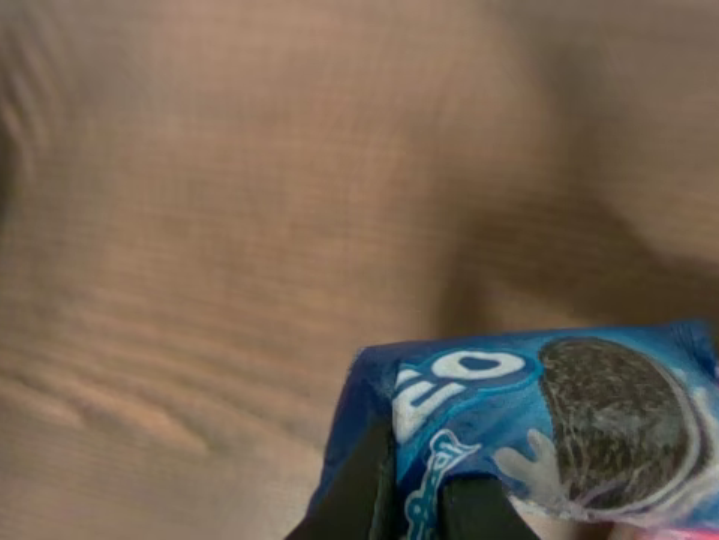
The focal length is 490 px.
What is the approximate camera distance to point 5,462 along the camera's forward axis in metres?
0.225

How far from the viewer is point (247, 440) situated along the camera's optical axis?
7.74 inches

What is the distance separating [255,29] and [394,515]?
216 millimetres

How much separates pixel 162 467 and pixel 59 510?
5.0 centimetres

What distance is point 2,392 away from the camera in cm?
23.1

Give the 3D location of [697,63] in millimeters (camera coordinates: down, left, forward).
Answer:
(-78, -127, 169)

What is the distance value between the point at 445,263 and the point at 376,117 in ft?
0.222

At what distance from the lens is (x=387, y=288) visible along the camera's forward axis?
0.623 ft

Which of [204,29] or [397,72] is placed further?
[204,29]

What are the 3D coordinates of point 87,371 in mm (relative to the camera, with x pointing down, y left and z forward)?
(43, 116, 221)

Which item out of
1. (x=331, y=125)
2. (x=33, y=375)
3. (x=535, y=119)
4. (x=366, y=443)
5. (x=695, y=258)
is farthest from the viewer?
(x=33, y=375)

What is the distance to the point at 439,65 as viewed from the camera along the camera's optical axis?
0.198m

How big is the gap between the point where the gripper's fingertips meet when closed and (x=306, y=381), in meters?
0.104

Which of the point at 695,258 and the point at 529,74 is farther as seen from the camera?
the point at 529,74

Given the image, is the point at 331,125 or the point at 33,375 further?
the point at 33,375

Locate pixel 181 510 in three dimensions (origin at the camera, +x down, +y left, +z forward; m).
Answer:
(0.095, 0.070, 0.200)

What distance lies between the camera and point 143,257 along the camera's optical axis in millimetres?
222

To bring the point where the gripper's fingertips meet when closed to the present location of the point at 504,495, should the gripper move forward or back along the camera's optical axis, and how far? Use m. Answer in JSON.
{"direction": "back", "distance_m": 0.033}

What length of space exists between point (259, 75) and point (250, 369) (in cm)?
12.7

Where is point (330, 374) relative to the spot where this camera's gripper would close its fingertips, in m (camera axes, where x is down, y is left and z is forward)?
(0.006, 0.020, 0.096)

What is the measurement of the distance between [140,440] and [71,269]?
0.274 feet

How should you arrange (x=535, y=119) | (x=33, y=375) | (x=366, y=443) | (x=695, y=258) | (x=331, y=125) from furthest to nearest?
1. (x=33, y=375)
2. (x=331, y=125)
3. (x=535, y=119)
4. (x=695, y=258)
5. (x=366, y=443)

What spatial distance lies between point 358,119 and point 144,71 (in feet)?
0.359

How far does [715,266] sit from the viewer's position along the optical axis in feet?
0.518

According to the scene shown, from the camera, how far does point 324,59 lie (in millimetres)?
213

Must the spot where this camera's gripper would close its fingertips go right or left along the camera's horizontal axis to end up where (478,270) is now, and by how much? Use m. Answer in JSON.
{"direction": "right", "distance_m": 0.036}

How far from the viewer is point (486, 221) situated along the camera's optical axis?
0.183 meters
